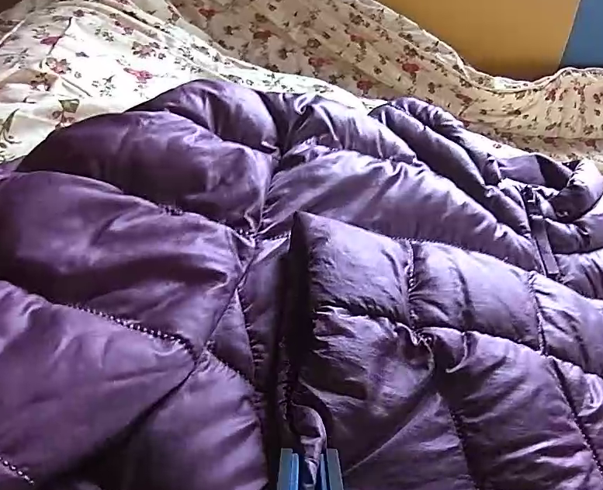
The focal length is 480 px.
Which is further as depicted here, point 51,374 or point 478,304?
point 478,304

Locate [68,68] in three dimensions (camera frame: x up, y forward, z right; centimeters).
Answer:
(16.1, 35.9, -19.6)

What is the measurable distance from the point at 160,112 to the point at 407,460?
0.523 ft

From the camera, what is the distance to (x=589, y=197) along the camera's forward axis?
27.1cm

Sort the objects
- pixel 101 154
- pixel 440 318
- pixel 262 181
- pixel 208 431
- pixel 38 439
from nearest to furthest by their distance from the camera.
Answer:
pixel 38 439 → pixel 208 431 → pixel 440 318 → pixel 101 154 → pixel 262 181

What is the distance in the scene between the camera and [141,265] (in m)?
0.142

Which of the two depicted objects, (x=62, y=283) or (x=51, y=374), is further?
(x=62, y=283)

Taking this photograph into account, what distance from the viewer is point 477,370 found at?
130 millimetres

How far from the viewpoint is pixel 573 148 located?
83.3cm

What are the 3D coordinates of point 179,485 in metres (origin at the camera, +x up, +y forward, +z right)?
(-0.060, 0.107, -0.032)

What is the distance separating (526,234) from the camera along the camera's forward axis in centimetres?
25.0

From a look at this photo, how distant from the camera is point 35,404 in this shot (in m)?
0.099

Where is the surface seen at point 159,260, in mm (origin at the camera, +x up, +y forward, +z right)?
(-4, 145, -44)

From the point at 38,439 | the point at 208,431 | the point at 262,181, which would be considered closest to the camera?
the point at 38,439

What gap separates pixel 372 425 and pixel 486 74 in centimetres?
75.5

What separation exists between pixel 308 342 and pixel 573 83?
89.7 centimetres

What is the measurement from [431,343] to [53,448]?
108 mm

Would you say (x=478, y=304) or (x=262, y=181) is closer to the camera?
(x=478, y=304)

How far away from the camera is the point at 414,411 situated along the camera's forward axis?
124 millimetres

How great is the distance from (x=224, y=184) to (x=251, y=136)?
0.134 ft

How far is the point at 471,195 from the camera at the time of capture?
0.803ft

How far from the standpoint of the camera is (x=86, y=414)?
0.338 ft

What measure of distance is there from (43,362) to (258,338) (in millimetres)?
64
